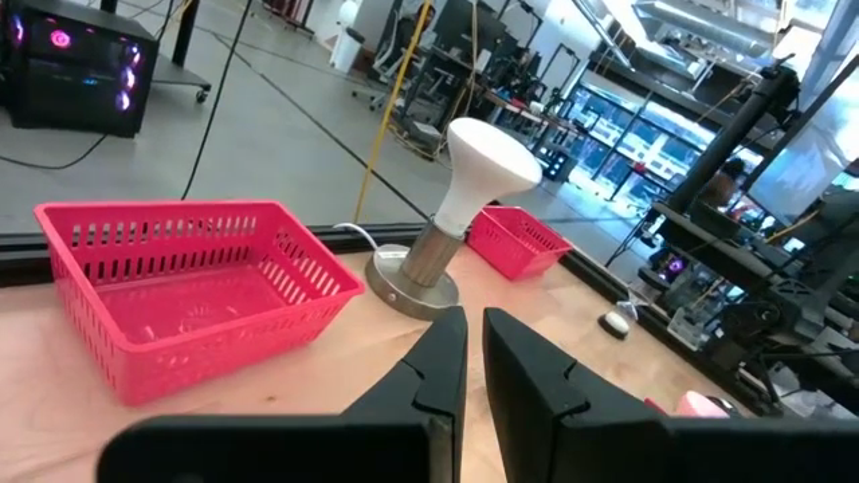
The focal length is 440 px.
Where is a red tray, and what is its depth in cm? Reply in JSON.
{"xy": [188, 290], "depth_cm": 29.3}
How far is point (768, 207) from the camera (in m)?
1.01
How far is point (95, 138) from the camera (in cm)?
194.7
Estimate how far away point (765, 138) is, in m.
1.09
